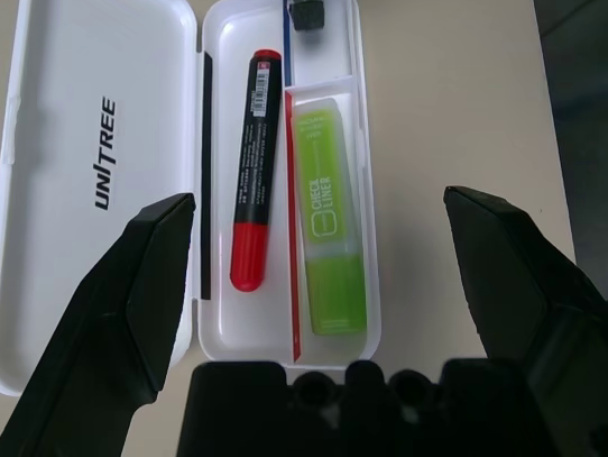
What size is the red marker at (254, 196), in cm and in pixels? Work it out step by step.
True span: about 12.6 cm
Edges: (245, 291), (268, 50)
Apparent span = sqrt((268 - 245)^2 + (291 - 50)^2) = 242 px
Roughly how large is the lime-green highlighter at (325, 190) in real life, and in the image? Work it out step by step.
True span: about 11.6 cm
Edges: (317, 100), (340, 334)
Apparent span = sqrt((340 - 317)^2 + (334 - 100)^2) = 235 px
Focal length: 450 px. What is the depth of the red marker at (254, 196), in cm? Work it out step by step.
Depth = focal length * true span / apparent span = 450 * 12.6 / 242 = 23.4 cm
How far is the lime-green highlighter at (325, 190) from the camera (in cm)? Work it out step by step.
Depth = focal length * true span / apparent span = 450 * 11.6 / 235 = 22.2 cm
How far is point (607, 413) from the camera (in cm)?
6.5
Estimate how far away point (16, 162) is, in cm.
17.4
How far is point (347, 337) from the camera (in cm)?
20.6
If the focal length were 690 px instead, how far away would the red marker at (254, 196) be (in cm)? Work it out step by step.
Depth = focal length * true span / apparent span = 690 * 12.6 / 242 = 35.9 cm
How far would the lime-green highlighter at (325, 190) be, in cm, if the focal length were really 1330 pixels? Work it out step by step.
Depth = focal length * true span / apparent span = 1330 * 11.6 / 235 = 65.7 cm
